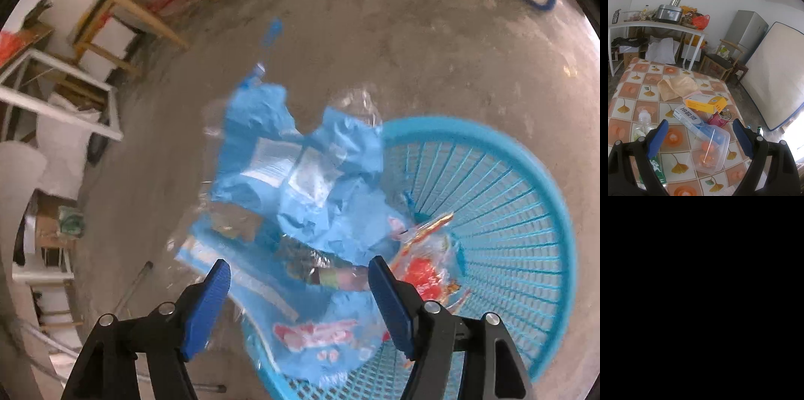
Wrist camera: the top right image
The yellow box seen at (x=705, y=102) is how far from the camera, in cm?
The depth is 28.8 centimetres.
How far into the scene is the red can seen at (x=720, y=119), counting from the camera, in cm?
About 29.5 centimetres from the camera.
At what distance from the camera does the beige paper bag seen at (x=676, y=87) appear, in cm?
Depth: 42.2 centimetres.
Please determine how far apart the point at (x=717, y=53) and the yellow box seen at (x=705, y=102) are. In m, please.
The distance is about 1.450 metres.
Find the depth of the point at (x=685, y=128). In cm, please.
Depth: 31.6 centimetres.
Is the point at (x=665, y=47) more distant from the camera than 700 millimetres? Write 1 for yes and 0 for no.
1
